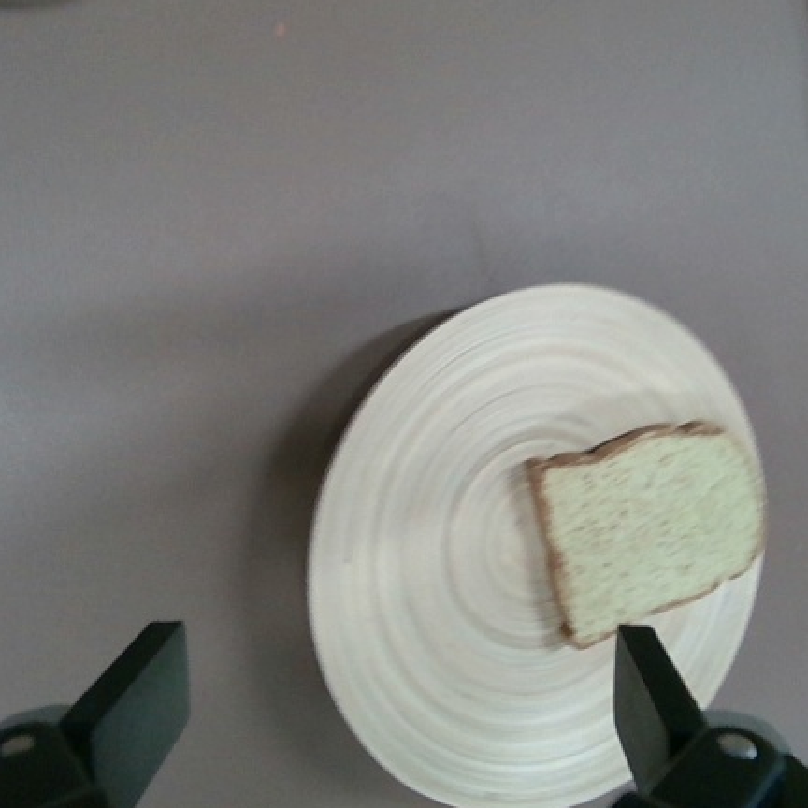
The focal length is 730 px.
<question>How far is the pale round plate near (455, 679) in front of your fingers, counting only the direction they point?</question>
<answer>23.6 centimetres</answer>
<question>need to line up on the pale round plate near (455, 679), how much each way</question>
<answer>1.4 centimetres to the right; 12.1 centimetres down</answer>
